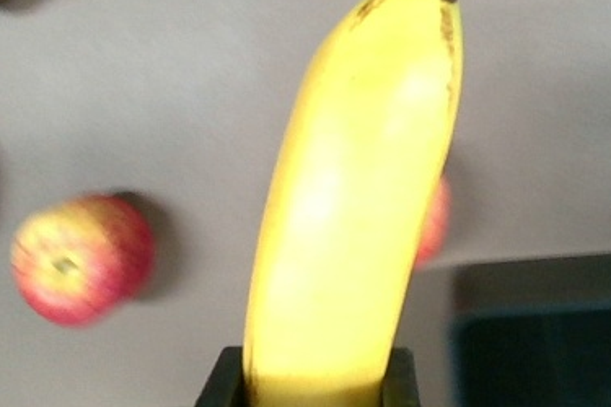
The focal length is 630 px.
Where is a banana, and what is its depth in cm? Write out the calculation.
Location: (369, 134)
Endpoints: (260, 238), (412, 269)
Size in the image = sqrt((412 - 260)^2 + (269 - 238)^2) = 155 px
Actual size ≈ 3.4 cm
Distance from the camera = focal length * actual size / size in the image = 630 * 3.4 / 155 = 13.8 cm
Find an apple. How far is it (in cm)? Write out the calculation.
Location: (82, 253)
Endpoints: (61, 202), (105, 312)
Size in the image = sqrt((105 - 61)^2 + (312 - 202)^2) = 118 px
Actual size ≈ 6.7 cm
Distance from the camera = focal length * actual size / size in the image = 630 * 6.7 / 118 = 35.8 cm
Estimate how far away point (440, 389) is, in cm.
40.4
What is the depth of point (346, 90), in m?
0.13
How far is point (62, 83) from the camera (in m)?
0.40
